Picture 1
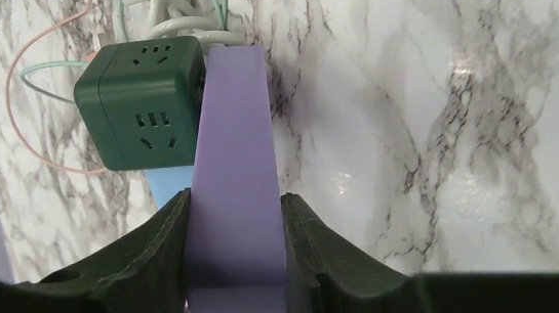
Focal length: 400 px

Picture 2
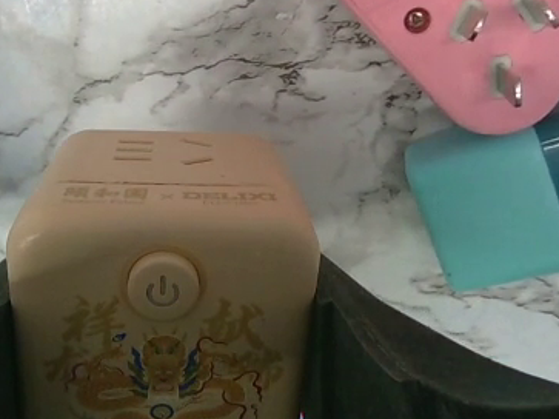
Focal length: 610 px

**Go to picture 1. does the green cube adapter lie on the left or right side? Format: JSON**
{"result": "left"}

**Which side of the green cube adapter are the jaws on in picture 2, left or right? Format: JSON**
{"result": "left"}

